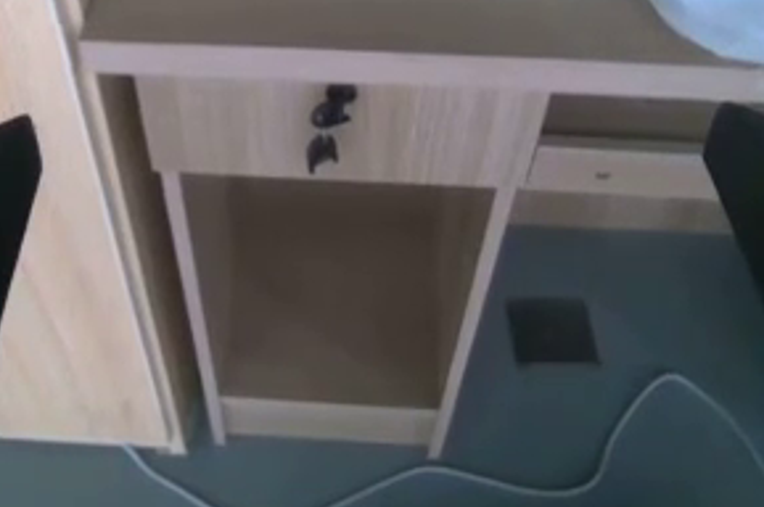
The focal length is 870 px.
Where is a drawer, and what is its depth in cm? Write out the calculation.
Location: (426, 135)
Opposite edges: (147, 124), (535, 140)
Size in the image = sqrt((535 - 147)^2 + (140 - 124)^2) = 388 px
Actual size: about 28.6 cm
Distance = focal length * actual size / size in the image = 870 * 28.6 / 388 = 64.1 cm
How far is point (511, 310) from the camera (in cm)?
120.6
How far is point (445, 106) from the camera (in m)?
0.61
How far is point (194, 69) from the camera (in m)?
0.58
